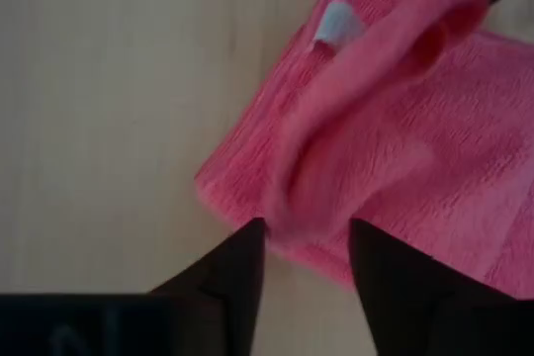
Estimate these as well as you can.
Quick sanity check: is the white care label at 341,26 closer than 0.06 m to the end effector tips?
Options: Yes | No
No

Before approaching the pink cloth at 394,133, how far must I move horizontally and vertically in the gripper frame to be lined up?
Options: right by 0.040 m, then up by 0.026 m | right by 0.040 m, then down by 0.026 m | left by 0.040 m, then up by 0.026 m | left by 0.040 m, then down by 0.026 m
right by 0.040 m, then up by 0.026 m

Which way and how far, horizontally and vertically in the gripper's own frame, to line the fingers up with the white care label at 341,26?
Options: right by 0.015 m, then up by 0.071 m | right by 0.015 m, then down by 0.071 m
right by 0.015 m, then up by 0.071 m

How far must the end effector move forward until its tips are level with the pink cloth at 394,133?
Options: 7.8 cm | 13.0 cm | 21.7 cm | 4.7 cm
4.7 cm

